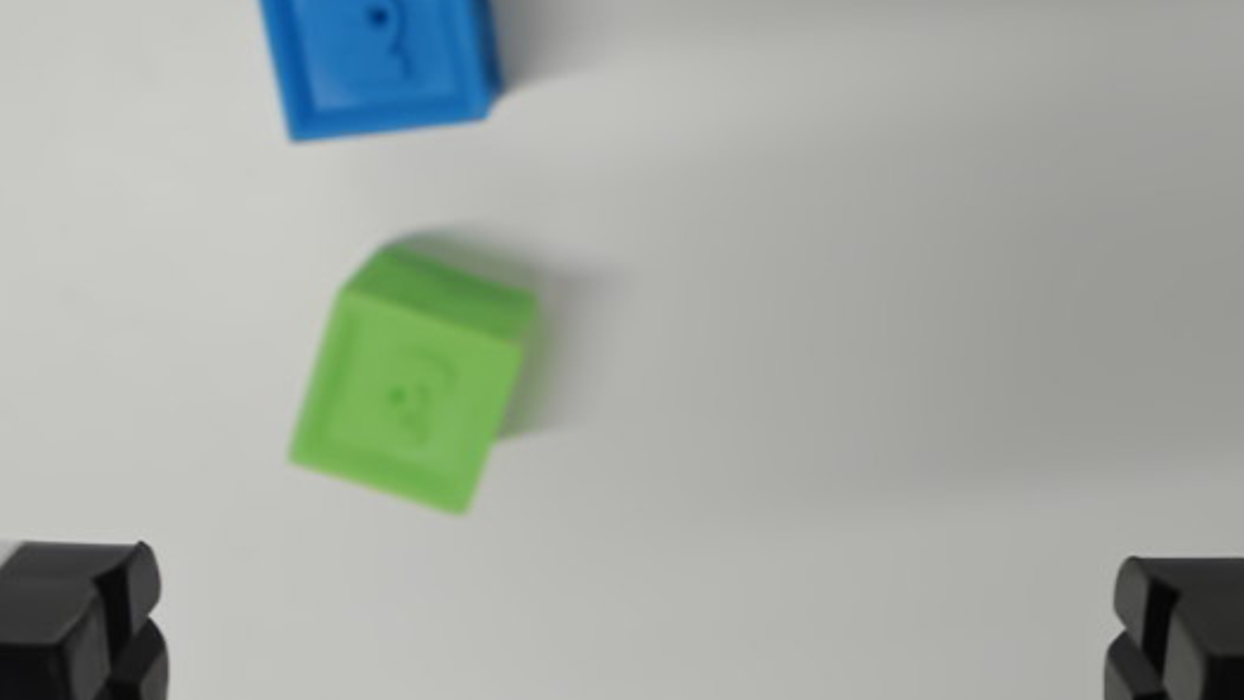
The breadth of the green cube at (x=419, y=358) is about 54 mm.
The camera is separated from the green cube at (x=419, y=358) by 339 mm.
